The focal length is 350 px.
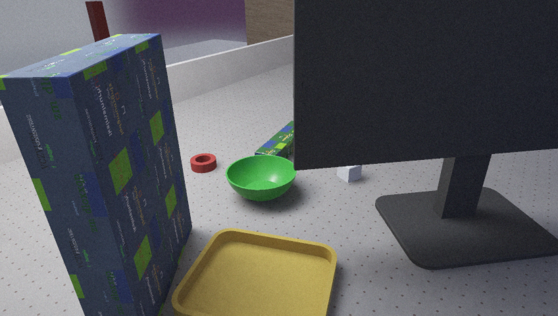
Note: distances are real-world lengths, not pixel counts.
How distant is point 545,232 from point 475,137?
18.6 cm

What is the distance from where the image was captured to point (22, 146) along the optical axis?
265 millimetres

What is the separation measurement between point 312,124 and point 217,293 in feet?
0.78

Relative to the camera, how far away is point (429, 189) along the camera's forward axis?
0.64 metres

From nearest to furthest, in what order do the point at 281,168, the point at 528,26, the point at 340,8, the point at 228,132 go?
the point at 340,8, the point at 528,26, the point at 281,168, the point at 228,132

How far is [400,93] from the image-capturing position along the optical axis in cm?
43.1

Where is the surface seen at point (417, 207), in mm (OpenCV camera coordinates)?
(224, 80, 573)

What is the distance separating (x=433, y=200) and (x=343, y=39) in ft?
1.11

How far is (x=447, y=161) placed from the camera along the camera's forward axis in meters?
0.52

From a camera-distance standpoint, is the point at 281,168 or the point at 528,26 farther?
the point at 281,168

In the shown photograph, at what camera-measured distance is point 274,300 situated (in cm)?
42.3

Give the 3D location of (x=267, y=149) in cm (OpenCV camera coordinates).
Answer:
(-2.3, -1.8, 72.0)

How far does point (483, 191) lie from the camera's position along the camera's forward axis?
0.61 metres

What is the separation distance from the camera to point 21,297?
43.9 centimetres

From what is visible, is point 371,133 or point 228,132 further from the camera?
point 228,132

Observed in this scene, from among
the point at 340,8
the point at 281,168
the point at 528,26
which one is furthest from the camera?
the point at 281,168

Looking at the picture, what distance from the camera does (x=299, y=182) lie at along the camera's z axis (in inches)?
26.34

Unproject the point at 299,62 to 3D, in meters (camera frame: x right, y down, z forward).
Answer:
(0.022, -0.107, 0.397)

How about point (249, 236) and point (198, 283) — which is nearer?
point (198, 283)

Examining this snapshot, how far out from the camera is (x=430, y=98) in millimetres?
439

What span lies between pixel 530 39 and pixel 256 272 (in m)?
0.44

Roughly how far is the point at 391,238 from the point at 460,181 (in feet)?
0.43

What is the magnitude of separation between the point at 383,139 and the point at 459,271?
199mm
